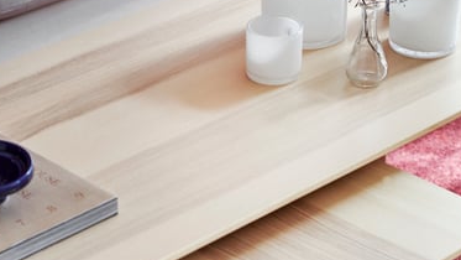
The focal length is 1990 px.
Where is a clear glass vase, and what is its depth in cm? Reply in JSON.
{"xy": [367, 52], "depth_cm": 263.0}
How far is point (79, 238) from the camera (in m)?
2.340
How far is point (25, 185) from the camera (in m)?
2.361
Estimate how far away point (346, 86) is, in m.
2.651
